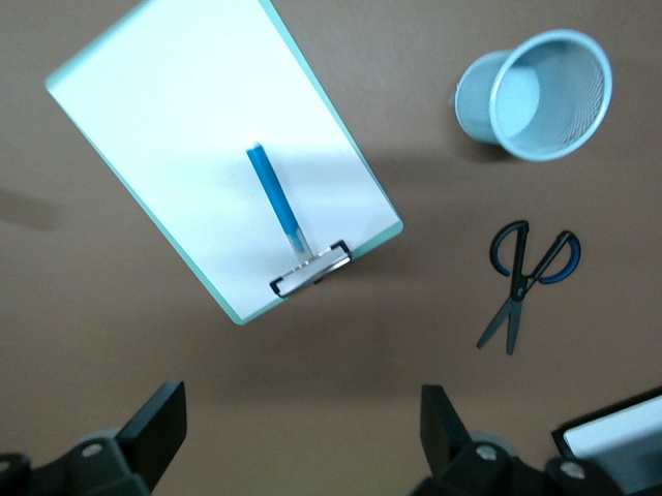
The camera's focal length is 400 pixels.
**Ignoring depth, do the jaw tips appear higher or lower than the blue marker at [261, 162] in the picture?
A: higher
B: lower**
B

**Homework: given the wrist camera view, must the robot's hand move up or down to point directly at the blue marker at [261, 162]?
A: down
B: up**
B

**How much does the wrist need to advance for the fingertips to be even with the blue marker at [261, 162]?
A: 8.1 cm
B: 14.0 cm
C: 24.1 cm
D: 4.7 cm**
C

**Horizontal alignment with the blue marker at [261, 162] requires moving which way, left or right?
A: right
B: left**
B

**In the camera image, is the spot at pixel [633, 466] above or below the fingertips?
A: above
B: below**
B

